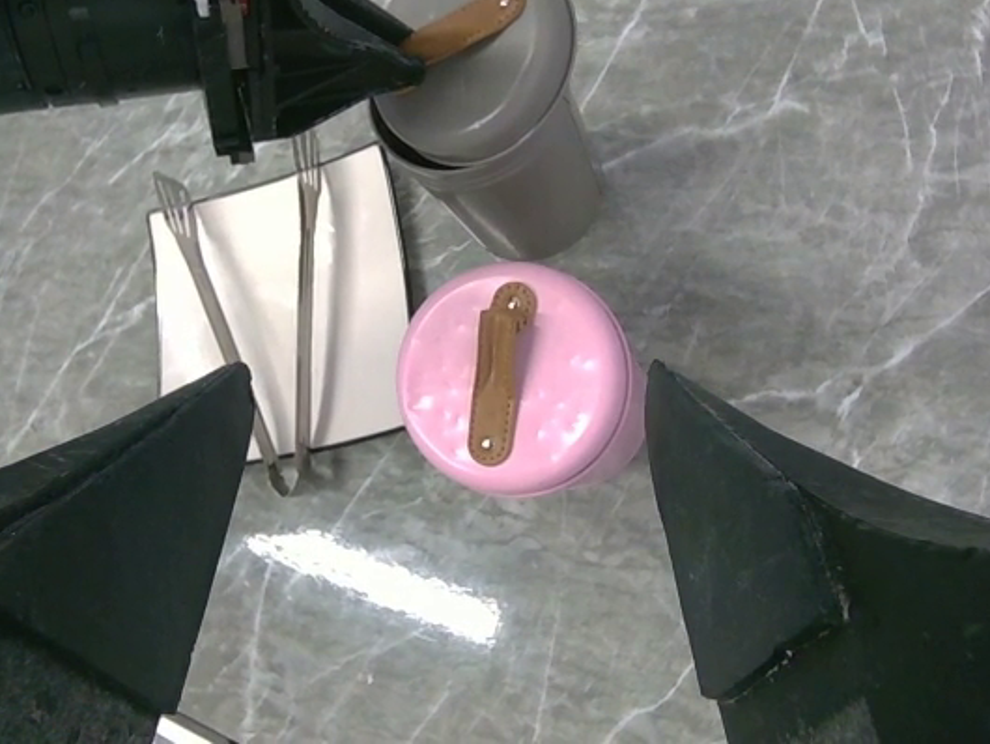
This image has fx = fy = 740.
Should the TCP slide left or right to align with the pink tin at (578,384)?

Relative to my fingers, the pink tin at (578,384) is on my right.

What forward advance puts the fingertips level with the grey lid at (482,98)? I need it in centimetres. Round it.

The forward offset of the grey lid at (482,98) from the gripper's fingertips along the gripper's axis is 22 centimetres.

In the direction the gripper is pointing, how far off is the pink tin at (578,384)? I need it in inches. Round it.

The forward offset of the pink tin at (578,384) from the gripper's fingertips along the gripper's axis is 4 inches.

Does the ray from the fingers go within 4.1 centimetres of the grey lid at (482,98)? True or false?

False.

